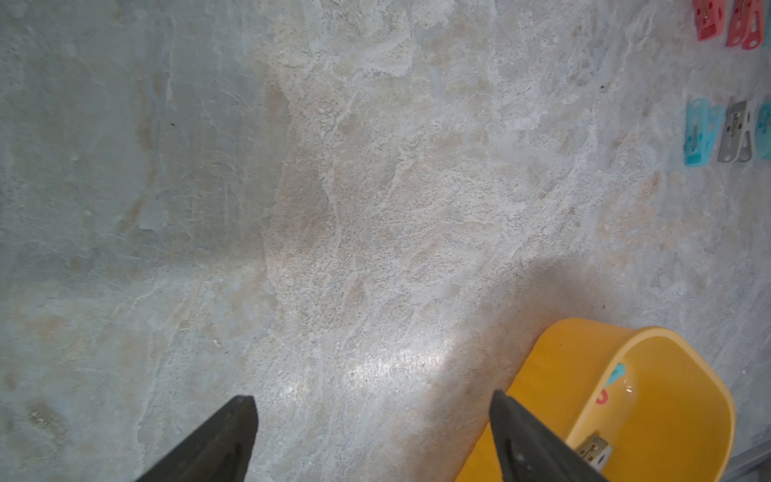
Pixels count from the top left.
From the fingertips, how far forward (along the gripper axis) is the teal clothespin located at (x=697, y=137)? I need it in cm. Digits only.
21.9
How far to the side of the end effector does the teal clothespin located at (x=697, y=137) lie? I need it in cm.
31.4 right
